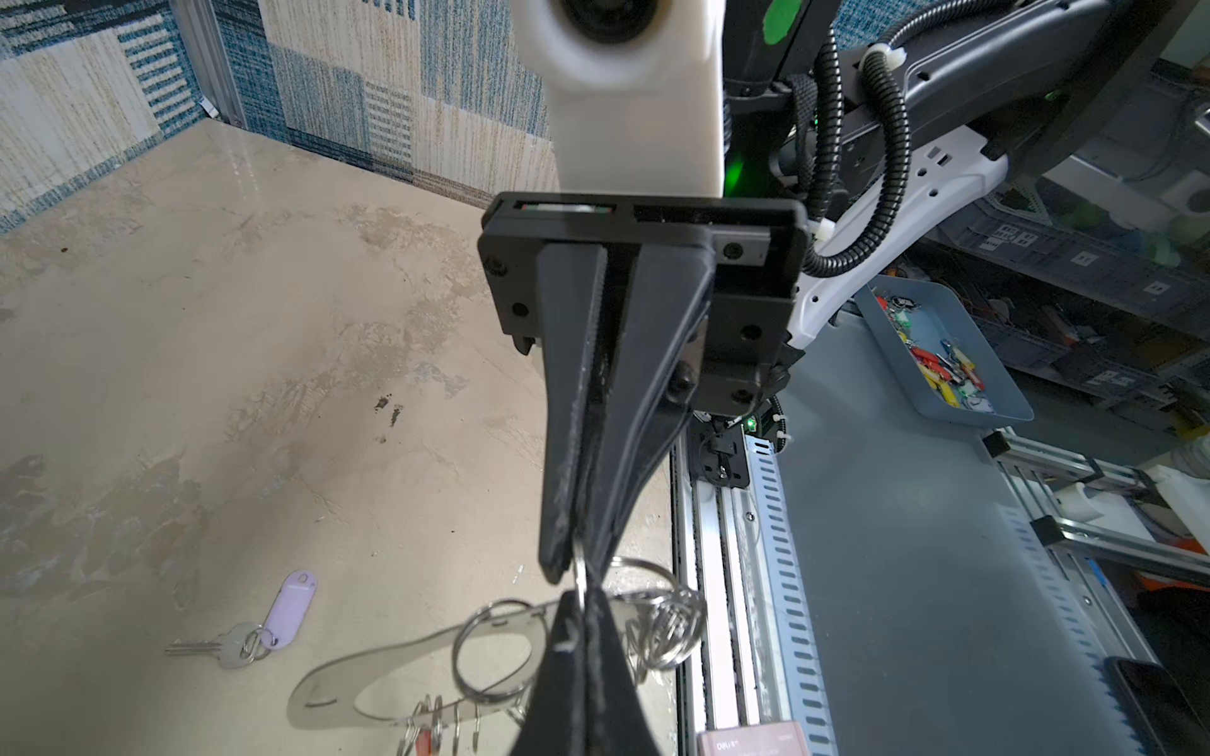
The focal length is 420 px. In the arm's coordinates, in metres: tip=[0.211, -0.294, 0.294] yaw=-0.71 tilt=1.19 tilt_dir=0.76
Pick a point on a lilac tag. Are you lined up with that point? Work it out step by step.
Lilac tag: at (287, 605)
Spot straight below the gripper: (492, 706)
Error right in the picture ≈ -0.153 m
Error up in the picture ≈ 0.052 m
Picture right, in the arm's axes = (cos(yaw), sin(yaw)) = (cos(-0.71), sin(-0.71)) = (0.758, -0.652)
Picture up, in the arm's axes = (-sin(yaw), cos(yaw)) = (0.652, 0.758)
Move = error right * picture right + error up * picture up = -0.153 * (0.758, -0.652) + 0.052 * (0.652, 0.758) = (-0.082, 0.139) m
New position = tip + move = (0.211, -0.294) + (-0.082, 0.139) = (0.129, -0.155) m
Length of the move = sqrt((-0.082)^2 + 0.139^2) = 0.161 m
Lined up (within 0.02 m)? 0.161 >= 0.02, so no
